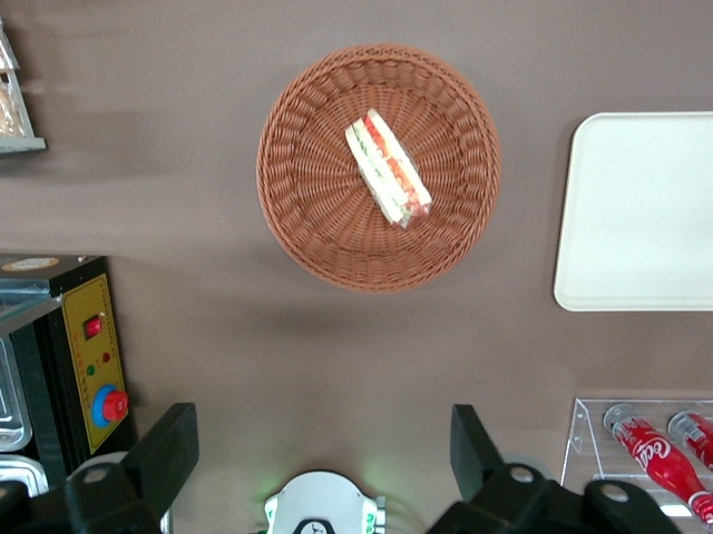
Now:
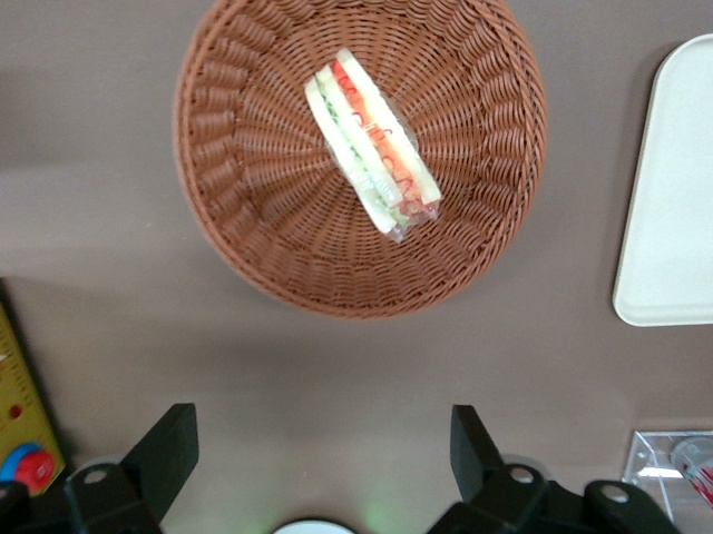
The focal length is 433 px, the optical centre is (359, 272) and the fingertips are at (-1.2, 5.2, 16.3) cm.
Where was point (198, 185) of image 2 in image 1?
[269, 191]
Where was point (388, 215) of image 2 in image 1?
[398, 210]
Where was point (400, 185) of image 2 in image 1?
[406, 192]
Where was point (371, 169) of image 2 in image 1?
[388, 183]
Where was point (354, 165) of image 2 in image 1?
[377, 180]
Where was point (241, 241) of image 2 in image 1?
[292, 233]
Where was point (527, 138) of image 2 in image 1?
[488, 171]
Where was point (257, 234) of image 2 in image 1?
[303, 229]
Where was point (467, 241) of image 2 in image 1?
[449, 240]
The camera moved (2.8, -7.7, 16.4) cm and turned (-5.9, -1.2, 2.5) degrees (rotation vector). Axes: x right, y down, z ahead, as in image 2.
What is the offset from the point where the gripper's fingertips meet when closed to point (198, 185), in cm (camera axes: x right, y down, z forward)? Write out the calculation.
In image 1: (269, 191)
Lens distortion: small
With the camera's turn undone = (269, 191) rotated by (5.9, 1.2, -2.5) degrees = (272, 148)
Shift in x = 272 − 198 = 74 px
Pixels from centre = 272 − 359 = -87 px
Depth = (focal length × move right − pixels from centre × move ahead) ÷ shift = (433 × 2.8 − (-87) × 16.4) ÷ 74 = (1212.4 − (-1426.8)) ÷ 74 = 2639.2 ÷ 74 = 35.7 cm
Right of the camera = (x − centre x) × depth ÷ focal length = (198 − 359) × 35.7 ÷ 433 = -13.3 cm
Down from the camera = (y − centre y) × depth ÷ focal length = (185 − 272) × 35.7 ÷ 433 = -7.2 cm
From the fingertips = (right, down, depth) − fingertips = (-13.3, -7.2, 35.7) − (-1.2, 5.2, 16.3) = (-12.1, -12.4, 19.4) cm
Is that point where the fingertips would close? no
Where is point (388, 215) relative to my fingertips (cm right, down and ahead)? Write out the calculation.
In image 1: (398, 210)
Lens distortion: small
With the camera's turn undone = (398, 210) rotated by (5.9, 1.2, -2.5) degrees = (404, 162)
Shift in y = 162 − 215 = -53 px
Pixels from centre = 162 − 272 = -110 px
Depth = (focal length × move down − pixels from centre × move ahead) ÷ shift = (433 × (-7.7) − (-110) × 16.4) ÷ (-53) = (-3334.1 − (-1804)) ÷ (-53) = -1530.1 ÷ (-53) = 28.9 cm
Right of the camera = (x − centre x) × depth ÷ focal length = (388 − 359) × 28.9 ÷ 433 = 1.9 cm
Down from the camera = (y − centre y) × depth ÷ focal length = (215 − 272) × 28.9 ÷ 433 = -3.8 cm
From the fingertips = (right, down, depth) − fingertips = (1.9, -3.8, 28.9) − (-1.2, 5.2, 16.3) = (3.1, -9.0, 12.6) cm
Is that point where the fingertips would close? no
